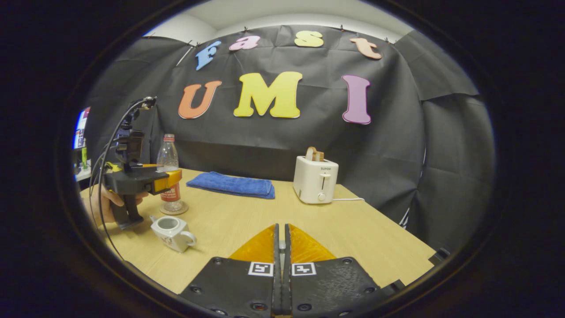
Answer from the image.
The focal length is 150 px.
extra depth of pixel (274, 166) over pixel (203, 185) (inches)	8.4
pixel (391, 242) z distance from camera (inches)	9.3
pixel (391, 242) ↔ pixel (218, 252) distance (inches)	15.5
